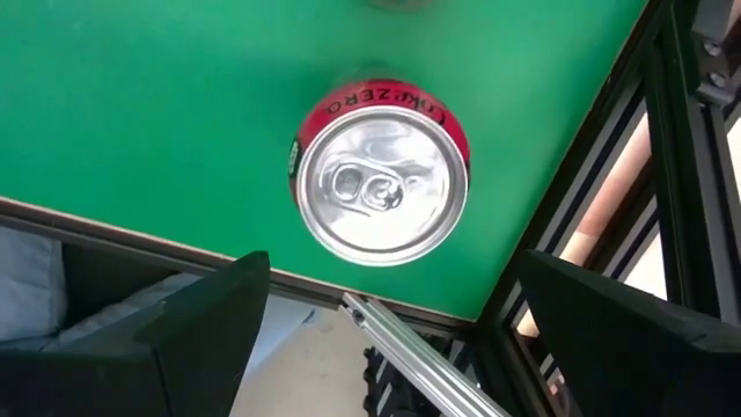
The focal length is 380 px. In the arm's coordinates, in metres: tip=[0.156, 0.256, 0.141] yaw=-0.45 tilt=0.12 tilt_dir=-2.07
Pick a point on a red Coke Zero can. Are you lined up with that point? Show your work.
Red Coke Zero can: at (380, 172)
Spot straight below the gripper: (398, 229)
Offset right in the image ≈ -0.006 m
Offset up in the image ≈ 0.020 m
Image right, in the arm's axes = (cos(yaw), sin(yaw)) = (cos(-0.45), sin(-0.45)) = (0.900, -0.435)
Image up, in the arm's axes = (-sin(yaw), cos(yaw)) = (0.435, 0.900)
Move = offset right · image right + offset up · image up = -0.006 · (0.900, -0.435) + 0.020 · (0.435, 0.900) = (0.003, 0.021) m
Goal = tip + move = (0.156, 0.256) + (0.003, 0.021) = (0.159, 0.277) m
Distance to move = √(0.003² + 0.021²) = 0.021 m
Lined up (within 0.02 m)? 0.021 ≥ 0.02, so no
